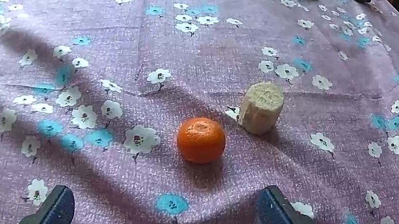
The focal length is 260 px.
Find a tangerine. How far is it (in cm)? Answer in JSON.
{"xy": [200, 139], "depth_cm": 17.6}
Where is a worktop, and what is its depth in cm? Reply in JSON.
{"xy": [126, 34], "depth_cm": 29.8}
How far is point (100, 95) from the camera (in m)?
0.22
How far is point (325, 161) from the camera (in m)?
0.19
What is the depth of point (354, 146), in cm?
20.0
